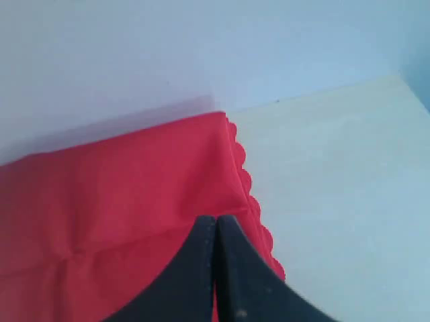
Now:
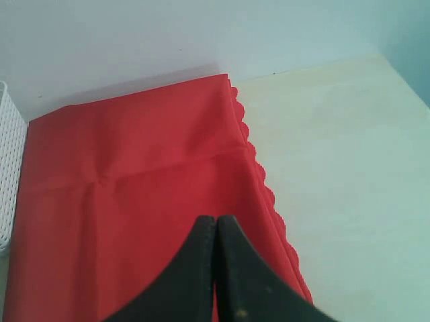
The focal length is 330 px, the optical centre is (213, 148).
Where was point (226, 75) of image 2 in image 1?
[223, 114]
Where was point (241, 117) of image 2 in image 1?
[242, 162]
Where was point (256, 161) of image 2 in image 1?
[262, 223]
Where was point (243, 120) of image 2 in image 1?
[244, 166]
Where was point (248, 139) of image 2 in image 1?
[250, 193]
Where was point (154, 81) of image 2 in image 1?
[137, 117]
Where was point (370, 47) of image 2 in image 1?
[388, 69]
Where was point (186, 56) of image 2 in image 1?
[174, 90]
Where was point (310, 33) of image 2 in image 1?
[321, 58]
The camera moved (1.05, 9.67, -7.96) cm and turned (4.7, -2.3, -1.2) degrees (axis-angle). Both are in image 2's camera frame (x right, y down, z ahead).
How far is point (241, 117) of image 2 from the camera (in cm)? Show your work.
In image 1: (242, 162)
Lens distortion: small
Corrected for the turn = (242, 162) rotated by (-4.7, 2.3, 1.2) degrees = (255, 190)
Parallax in y = 190 - 117 = 73 px
Pixels from centre = 190 - 148 = 42 px
Depth = (focal length * move down - pixels from centre * move ahead) / parallax = (330 * 9.67 - 42 * (-7.96)) / 73 = (3191.1 - (-334.32)) / 73 = 3525.42 / 73 = 48.3 cm
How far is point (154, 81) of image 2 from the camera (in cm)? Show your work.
In image 1: (137, 117)
Lens distortion: small
Corrected for the turn = (137, 117) rotated by (-4.7, 2.3, 1.2) degrees = (152, 143)
Parallax in y = 143 - 81 = 62 px
Pixels from centre = 143 - 148 = -5 px
Depth = (focal length * move down - pixels from centre * move ahead) / parallax = (330 * 9.67 - (-5) * (-7.96)) / 62 = (3191.1 - 39.8) / 62 = 3151.3 / 62 = 50.8 cm
